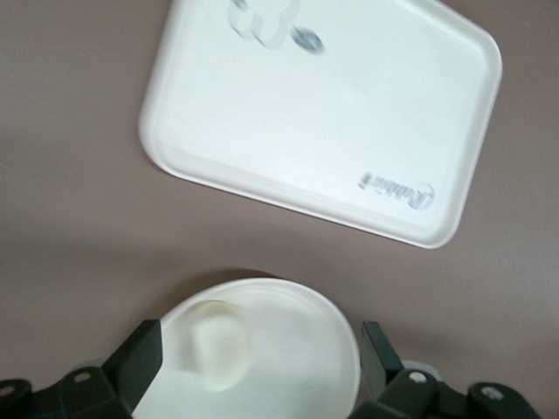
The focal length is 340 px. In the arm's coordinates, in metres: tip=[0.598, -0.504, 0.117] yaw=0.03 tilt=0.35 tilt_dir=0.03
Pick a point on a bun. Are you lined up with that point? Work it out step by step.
Bun: at (218, 346)
Where the gripper would land: (223, 283)
Offset right in the picture: about -0.005 m
Offset up in the picture: about -0.052 m
Picture right, in the arm's axes = (cos(yaw), sin(yaw)) = (cos(0.03), sin(0.03)) = (1.000, 0.030)
Picture up, in the arm's axes = (-sin(yaw), cos(yaw)) = (-0.030, 1.000)
Move = offset right * picture right + offset up * picture up = -0.005 * (1.000, 0.030) + (-0.052) * (-0.030, 1.000) = (-0.003, -0.052) m
New position = tip + move = (0.598, -0.504) + (-0.003, -0.052) = (0.595, -0.556) m
Length of the move = sqrt((-0.003)^2 + (-0.052)^2) = 0.052 m
Lined up (within 0.02 m)? 0.052 >= 0.02, so no
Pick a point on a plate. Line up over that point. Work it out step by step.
Plate: at (301, 349)
Where the gripper would land: (223, 283)
Offset right in the picture: about 0.070 m
Offset up in the picture: about -0.072 m
Picture right, in the arm's axes = (cos(yaw), sin(yaw)) = (cos(0.03), sin(0.03)) = (1.000, 0.030)
Picture up, in the arm's axes = (-sin(yaw), cos(yaw)) = (-0.030, 1.000)
Move = offset right * picture right + offset up * picture up = 0.070 * (1.000, 0.030) + (-0.072) * (-0.030, 1.000) = (0.072, -0.070) m
New position = tip + move = (0.598, -0.504) + (0.072, -0.070) = (0.670, -0.574) m
Length of the move = sqrt(0.072^2 + (-0.070)^2) = 0.100 m
Lined up already (within 0.02 m)? 0.100 >= 0.02, so no
